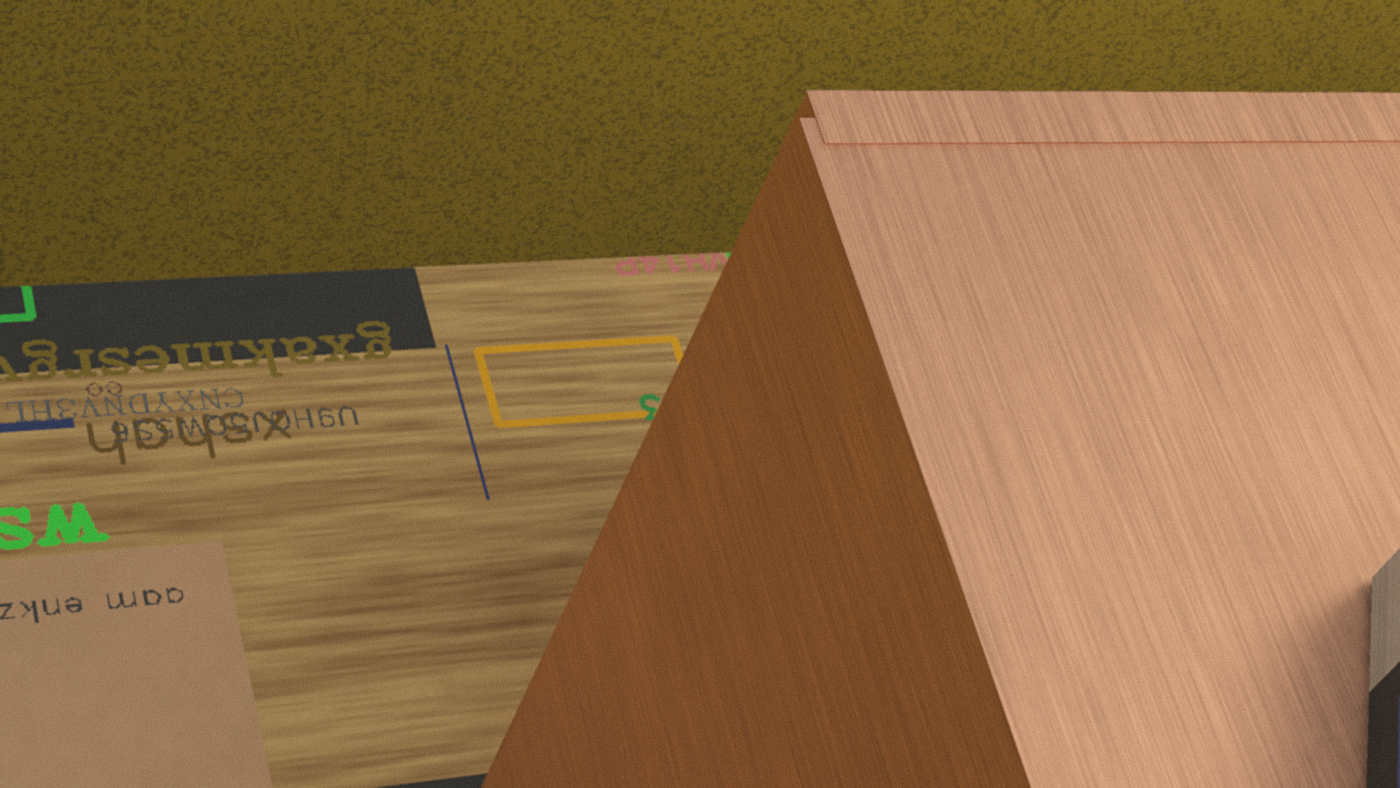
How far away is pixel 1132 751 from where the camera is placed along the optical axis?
44.9 cm

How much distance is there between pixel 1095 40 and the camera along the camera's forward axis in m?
1.345

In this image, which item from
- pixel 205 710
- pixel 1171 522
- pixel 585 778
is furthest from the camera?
pixel 205 710

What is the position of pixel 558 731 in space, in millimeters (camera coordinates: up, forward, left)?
(-90, 680, 38)

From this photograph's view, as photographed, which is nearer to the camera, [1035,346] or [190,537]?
[1035,346]

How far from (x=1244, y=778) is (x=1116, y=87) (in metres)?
0.972

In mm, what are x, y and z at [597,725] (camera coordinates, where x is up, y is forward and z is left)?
(-85, 650, 26)

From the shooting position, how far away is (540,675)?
0.693 m

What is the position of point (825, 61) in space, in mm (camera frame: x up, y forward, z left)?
(169, 1296, -64)

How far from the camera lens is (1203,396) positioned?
504 millimetres

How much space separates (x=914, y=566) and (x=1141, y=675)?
0.154 feet

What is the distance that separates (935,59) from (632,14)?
0.597ft

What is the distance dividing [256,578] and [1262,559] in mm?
385

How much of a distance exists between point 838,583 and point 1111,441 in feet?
0.203

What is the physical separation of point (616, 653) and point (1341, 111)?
0.715ft

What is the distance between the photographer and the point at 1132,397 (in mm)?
499

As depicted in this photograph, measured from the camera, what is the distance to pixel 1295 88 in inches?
56.51

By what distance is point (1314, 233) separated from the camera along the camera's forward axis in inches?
21.31

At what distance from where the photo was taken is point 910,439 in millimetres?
476

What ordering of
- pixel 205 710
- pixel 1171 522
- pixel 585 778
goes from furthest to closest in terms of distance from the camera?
pixel 205 710
pixel 585 778
pixel 1171 522

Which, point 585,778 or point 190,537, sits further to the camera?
point 190,537

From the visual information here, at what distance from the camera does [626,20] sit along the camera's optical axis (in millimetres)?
1227
